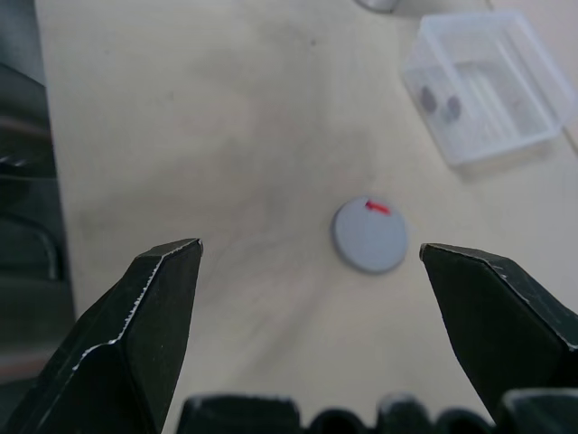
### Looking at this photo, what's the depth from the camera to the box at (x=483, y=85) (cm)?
31 cm

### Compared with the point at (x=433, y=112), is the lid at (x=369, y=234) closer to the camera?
yep

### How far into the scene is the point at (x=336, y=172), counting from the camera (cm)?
24 cm

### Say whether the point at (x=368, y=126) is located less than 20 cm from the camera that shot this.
nope

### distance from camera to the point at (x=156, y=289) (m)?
0.07 m

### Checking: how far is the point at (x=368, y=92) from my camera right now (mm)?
273 mm

